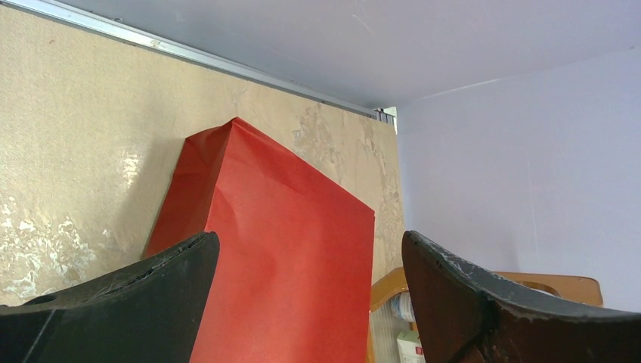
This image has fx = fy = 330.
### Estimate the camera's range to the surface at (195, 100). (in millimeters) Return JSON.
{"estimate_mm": 328}

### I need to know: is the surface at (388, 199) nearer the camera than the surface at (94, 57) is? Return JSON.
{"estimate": false}

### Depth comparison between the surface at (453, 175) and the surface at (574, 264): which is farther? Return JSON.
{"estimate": "surface at (453, 175)"}

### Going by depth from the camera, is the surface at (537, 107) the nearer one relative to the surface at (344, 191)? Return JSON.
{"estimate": false}

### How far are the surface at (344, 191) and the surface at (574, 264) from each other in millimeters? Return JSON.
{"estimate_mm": 437}

